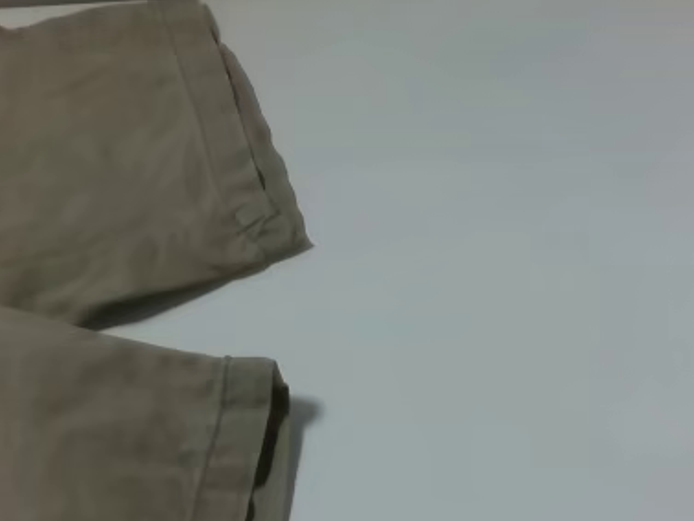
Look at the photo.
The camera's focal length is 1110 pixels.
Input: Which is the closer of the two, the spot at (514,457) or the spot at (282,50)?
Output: the spot at (514,457)
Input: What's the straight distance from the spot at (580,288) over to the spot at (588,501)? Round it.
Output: It's about 11 centimeters.
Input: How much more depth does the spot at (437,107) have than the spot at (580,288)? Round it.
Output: Approximately 11 centimeters.
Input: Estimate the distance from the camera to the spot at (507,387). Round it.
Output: Roughly 42 centimeters.
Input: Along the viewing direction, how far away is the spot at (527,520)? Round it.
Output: 38 centimeters from the camera.
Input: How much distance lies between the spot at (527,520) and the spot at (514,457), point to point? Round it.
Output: Close to 3 centimeters.
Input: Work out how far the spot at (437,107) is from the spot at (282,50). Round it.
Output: The distance is about 10 centimeters.
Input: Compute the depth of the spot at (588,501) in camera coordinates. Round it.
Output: 38 centimeters or so.
